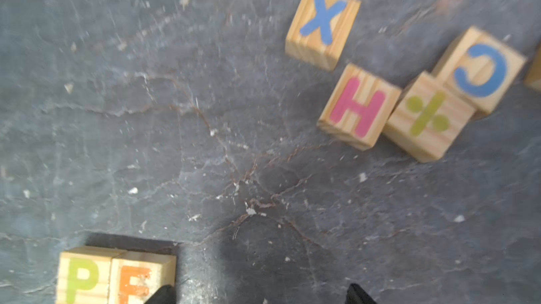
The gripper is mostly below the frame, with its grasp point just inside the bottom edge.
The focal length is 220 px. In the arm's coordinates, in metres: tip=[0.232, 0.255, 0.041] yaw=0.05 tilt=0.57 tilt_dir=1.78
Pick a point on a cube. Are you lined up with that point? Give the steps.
Cube: pixel (478, 66)
Spot straight below the gripper: (267, 277)
Offset right in the image ≈ 0.104 m
Offset up in the image ≈ 0.102 m
Image right, in the arm's axes = (cos(yaw), sin(yaw)) = (cos(0.05), sin(0.05)) = (0.999, 0.050)
Image up, in the arm's axes = (-sin(yaw), cos(yaw)) = (-0.050, 0.999)
Move = offset right × image right + offset up × image up = 0.104 × (0.999, 0.050) + 0.102 × (-0.050, 0.999) = (0.099, 0.107) m
Target = tip + move = (0.232, 0.255) + (0.099, 0.107) = (0.331, 0.362) m
Distance to move = √(0.099² + 0.107²) = 0.146 m
Lined up (within 0.02 m)? 0.146 ≥ 0.02, so no
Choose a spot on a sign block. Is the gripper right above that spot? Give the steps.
Sign block: pixel (430, 118)
Spot straight below the gripper: (267, 277)
Offset right in the image ≈ 0.080 m
Offset up in the image ≈ 0.078 m
Image right, in the arm's axes = (cos(yaw), sin(yaw)) = (cos(0.05), sin(0.05)) = (0.999, 0.050)
Image up, in the arm's axes = (-sin(yaw), cos(yaw)) = (-0.050, 0.999)
Move = offset right × image right + offset up × image up = 0.080 × (0.999, 0.050) + 0.078 × (-0.050, 0.999) = (0.076, 0.082) m
Target = tip + move = (0.232, 0.255) + (0.076, 0.082) = (0.308, 0.337) m
Distance to move = √(0.076² + 0.082²) = 0.112 m
Lined up (within 0.02 m)? 0.112 ≥ 0.02, so no
